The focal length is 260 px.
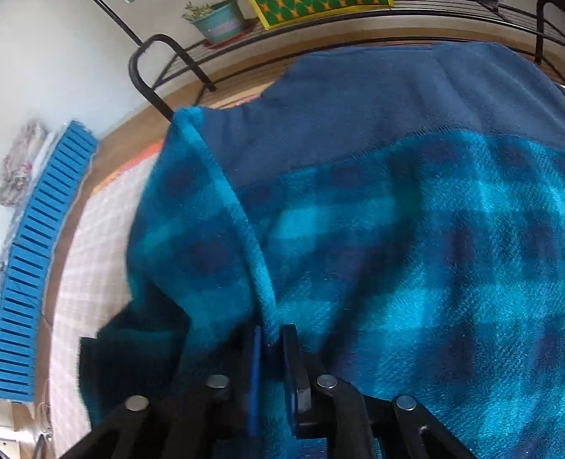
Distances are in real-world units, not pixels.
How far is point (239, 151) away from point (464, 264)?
157 mm

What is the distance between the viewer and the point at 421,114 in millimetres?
137

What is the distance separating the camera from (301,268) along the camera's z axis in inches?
4.79

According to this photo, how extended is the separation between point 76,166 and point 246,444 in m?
1.867

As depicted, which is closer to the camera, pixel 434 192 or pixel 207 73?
pixel 434 192

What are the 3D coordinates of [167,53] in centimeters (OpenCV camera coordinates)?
(-51.7, -86.8, 95.8)

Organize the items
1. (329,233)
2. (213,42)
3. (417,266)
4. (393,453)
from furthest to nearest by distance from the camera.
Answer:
(213,42) > (329,233) > (417,266) > (393,453)

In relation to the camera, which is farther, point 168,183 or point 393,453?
point 168,183

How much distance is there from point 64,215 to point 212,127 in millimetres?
1633

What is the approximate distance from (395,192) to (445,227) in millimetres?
31

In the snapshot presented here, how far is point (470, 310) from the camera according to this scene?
87 millimetres

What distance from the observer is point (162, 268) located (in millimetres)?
135

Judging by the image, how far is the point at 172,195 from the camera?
14.5 centimetres

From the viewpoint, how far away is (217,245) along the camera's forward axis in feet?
0.408

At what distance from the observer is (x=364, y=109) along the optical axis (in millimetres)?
156

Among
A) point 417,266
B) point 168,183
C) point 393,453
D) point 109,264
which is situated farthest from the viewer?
point 109,264

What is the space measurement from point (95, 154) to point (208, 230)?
5.973 feet

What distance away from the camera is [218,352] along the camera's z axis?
104mm

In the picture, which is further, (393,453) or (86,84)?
(86,84)

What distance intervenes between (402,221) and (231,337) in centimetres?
9.5

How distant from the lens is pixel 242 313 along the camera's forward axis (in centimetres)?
11.1

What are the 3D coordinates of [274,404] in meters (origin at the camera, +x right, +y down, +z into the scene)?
(-0.002, 0.072, 0.090)

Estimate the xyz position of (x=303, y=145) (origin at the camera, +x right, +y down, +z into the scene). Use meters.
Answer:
(0.014, -0.053, 0.159)
